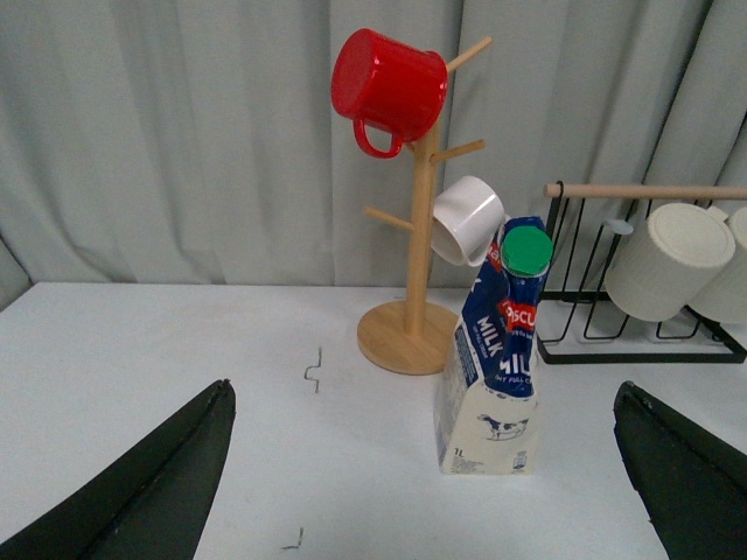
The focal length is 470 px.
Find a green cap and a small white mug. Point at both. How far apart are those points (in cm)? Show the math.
Green cap: pixel (528, 245), depth: about 28.9 cm
Small white mug: pixel (672, 256), depth: about 40.2 cm
Difference across the image: about 16.4 cm
Depth difference = 40.2 - 28.9 = 11.3 cm
Straight-line distance = sqrt(difference across the image^2 + depth difference^2) = sqrt(16.4^2 + 11.3^2) = 19.9 cm
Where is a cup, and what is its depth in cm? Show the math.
Pixel: (390, 84)
Edges: (365, 152), (403, 44)
Apparent span = sqrt((403 - 365)^2 + (152 - 44)^2) = 114 px
Real span: about 8.4 cm
Depth = focal length * real span / apparent span = 470 * 8.4 / 114 = 34.6 cm
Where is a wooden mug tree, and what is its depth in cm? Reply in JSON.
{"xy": [403, 335], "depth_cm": 51.7}
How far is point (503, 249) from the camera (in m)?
0.293
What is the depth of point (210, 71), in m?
0.447
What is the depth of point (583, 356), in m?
0.501
